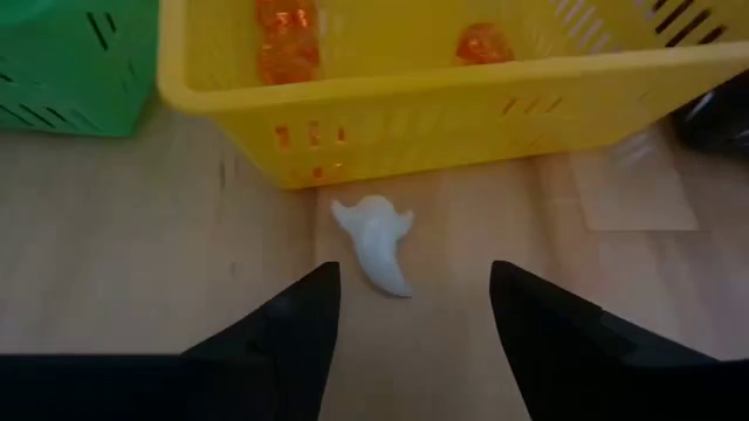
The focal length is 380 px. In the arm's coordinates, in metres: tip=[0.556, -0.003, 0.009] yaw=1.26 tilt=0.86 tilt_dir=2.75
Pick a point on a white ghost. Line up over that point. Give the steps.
White ghost: at (376, 226)
Going straight down, the gripper lands at: (409, 285)
Offset right in the image: about -0.011 m
Offset up in the image: about 0.013 m
Image right, in the arm's axes = (cos(yaw), sin(yaw)) = (cos(1.26), sin(1.26)) = (0.306, 0.952)
Image up, in the arm's axes = (-sin(yaw), cos(yaw)) = (-0.952, 0.306)
Move = offset right * image right + offset up * image up = -0.011 * (0.306, 0.952) + 0.013 * (-0.952, 0.306) = (-0.016, -0.006) m
New position = tip + move = (0.556, -0.003) + (-0.016, -0.006) = (0.540, -0.009) m
Length of the move = sqrt((-0.016)^2 + (-0.006)^2) = 0.017 m
Lined up before moving (within 0.02 m)? 0.017 < 0.02, so yes
